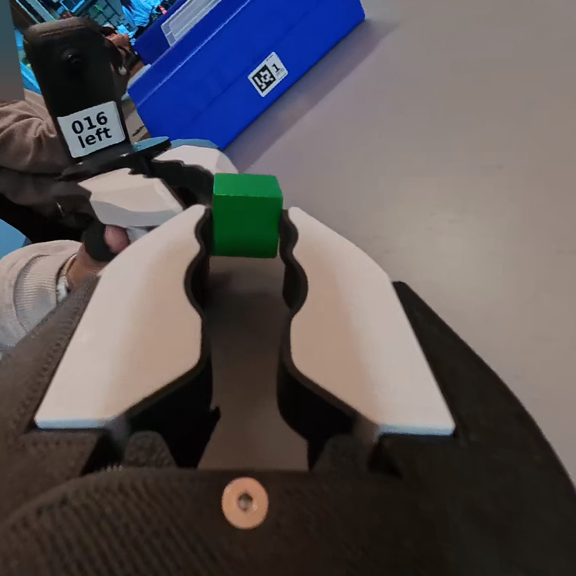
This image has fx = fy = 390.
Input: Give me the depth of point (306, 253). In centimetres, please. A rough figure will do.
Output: That's 11 cm.
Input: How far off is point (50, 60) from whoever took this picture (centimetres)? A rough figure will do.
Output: Estimated at 20 cm.
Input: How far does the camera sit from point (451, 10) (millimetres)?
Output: Point (451, 10) sits about 327 mm away.
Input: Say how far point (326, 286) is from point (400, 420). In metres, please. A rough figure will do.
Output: The distance is about 0.03 m.
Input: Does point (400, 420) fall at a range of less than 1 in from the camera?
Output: no
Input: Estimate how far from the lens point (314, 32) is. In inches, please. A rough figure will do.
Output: 16 in from the camera.
